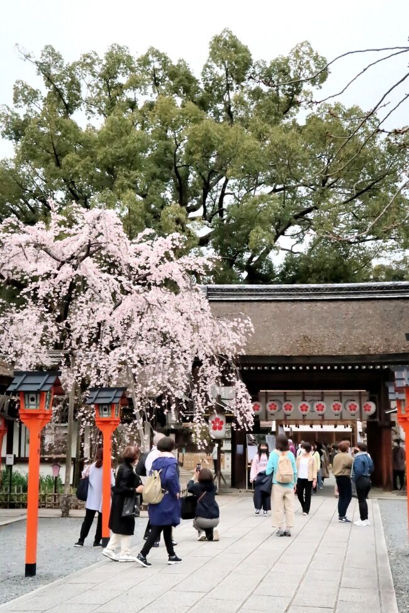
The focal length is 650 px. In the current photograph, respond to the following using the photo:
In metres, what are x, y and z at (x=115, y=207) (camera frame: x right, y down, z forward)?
(-3.18, -3.53, 23.36)

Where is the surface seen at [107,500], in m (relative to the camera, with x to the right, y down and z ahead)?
(-1.46, 2.92, 9.86)

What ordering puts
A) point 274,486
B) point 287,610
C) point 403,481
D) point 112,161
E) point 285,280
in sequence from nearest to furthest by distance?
1. point 287,610
2. point 274,486
3. point 403,481
4. point 112,161
5. point 285,280

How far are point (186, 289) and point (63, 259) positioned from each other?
3734 mm

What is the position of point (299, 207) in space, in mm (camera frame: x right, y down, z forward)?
(4122, -4299, 28250)

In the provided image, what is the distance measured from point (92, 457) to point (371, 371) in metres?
8.65

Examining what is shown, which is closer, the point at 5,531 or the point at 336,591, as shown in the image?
the point at 336,591

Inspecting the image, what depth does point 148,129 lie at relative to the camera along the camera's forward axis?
28.2m

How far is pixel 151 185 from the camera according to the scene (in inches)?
1072

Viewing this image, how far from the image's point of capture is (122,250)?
14273mm

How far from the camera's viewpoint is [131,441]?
64.0ft

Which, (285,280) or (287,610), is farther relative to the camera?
(285,280)

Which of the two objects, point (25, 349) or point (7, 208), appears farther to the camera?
point (7, 208)

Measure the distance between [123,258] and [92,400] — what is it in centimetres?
470

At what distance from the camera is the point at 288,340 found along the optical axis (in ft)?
66.9

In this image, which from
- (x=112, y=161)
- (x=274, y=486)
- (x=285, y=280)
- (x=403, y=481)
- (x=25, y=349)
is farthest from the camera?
(x=285, y=280)

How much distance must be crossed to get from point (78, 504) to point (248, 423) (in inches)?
238

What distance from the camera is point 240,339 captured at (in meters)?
20.1

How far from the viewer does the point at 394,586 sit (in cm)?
716

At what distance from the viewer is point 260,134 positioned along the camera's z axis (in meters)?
27.5

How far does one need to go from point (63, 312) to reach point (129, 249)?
2.11 m

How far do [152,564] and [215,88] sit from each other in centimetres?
2505

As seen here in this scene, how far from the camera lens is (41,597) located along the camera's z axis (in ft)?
21.2
